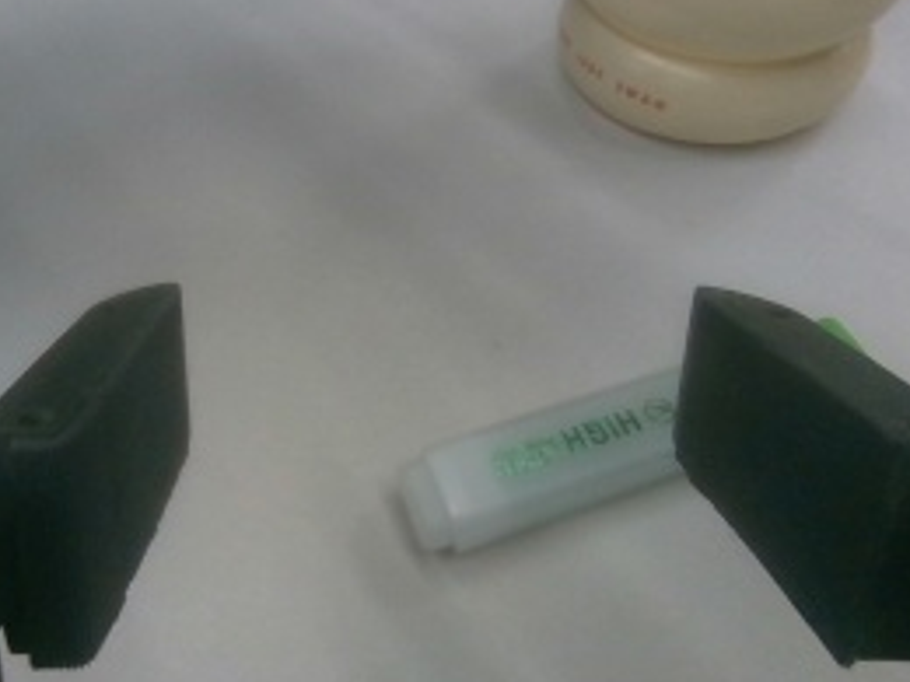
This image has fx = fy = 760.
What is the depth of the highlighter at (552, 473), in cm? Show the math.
Real span: about 2.3 cm
Edge pixels: (533, 415), (567, 514)
Apparent span = sqrt((567 - 533)^2 + (514 - 415)^2) = 105 px
Distance = focal length * real span / apparent span = 760 * 2.3 / 105 = 16.6 cm
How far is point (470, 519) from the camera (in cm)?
16.8
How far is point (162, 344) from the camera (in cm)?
9.2
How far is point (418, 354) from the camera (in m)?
0.21
